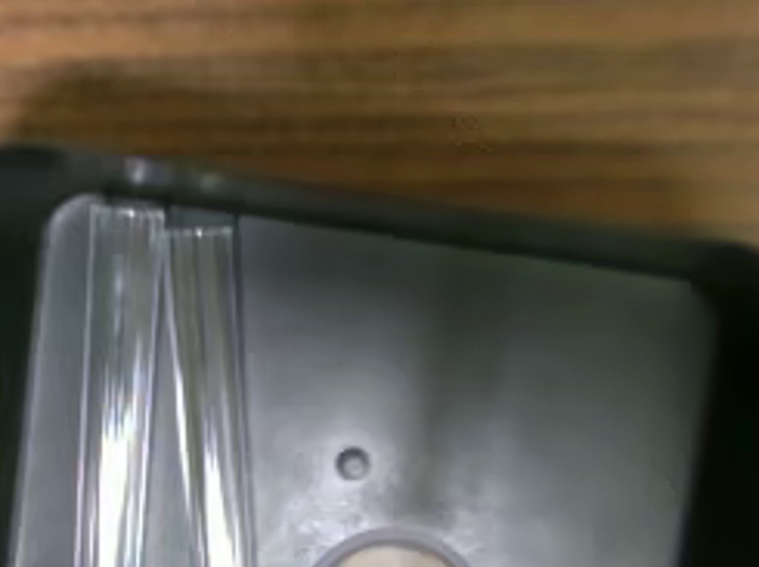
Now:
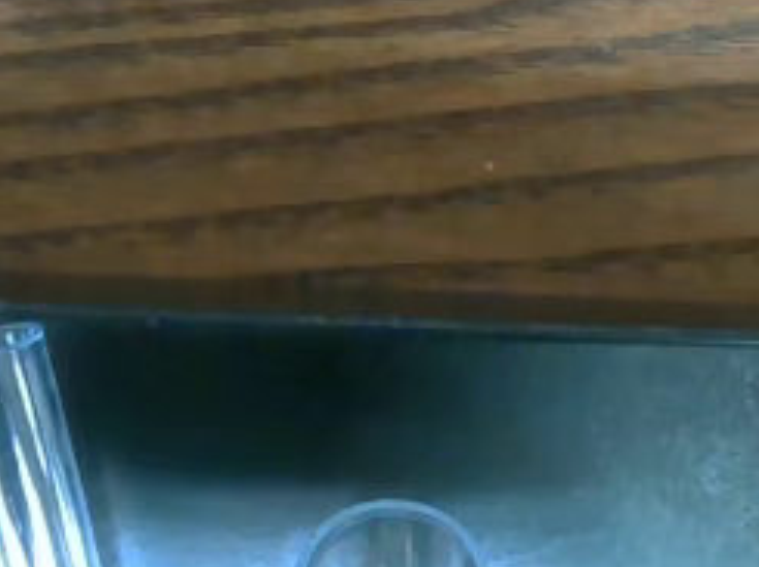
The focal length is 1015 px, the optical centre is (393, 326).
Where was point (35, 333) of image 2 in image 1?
[226, 229]
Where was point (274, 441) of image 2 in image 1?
[345, 310]
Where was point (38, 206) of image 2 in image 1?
[235, 169]
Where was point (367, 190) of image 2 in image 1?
[410, 178]
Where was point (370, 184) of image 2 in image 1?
[412, 175]
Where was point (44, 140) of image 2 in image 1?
[244, 136]
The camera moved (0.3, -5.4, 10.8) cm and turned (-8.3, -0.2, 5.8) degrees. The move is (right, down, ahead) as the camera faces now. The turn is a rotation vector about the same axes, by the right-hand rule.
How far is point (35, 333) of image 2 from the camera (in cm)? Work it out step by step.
Same point in image 1: (226, 229)
Lens distortion: small
Corrected for the turn = (226, 229) rotated by (8.3, 0.2, -5.8) degrees = (209, 96)
Shift in y = 96 - 333 = -237 px
Pixels from centre = 96 - 326 = -230 px
Depth = (focal length × move down - pixels from centre × move ahead) / shift = (1015 × (-5.4) - (-230) × 10.8) / (-237) = (-5481 - (-2484)) / (-237) = -2997 / (-237) = 12.6 cm
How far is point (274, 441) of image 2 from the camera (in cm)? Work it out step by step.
Same point in image 1: (345, 310)
Lens distortion: small
Corrected for the turn = (345, 310) rotated by (8.3, 0.2, -5.8) degrees = (339, 167)
Shift in y = 167 - 441 = -274 px
Pixels from centre = 167 - 326 = -159 px
Depth = (focal length × move down - pixels from centre × move ahead) / shift = (1015 × (-5.4) - (-159) × 10.8) / (-274) = (-5481 - (-1717.2)) / (-274) = -3763.8 / (-274) = 13.7 cm
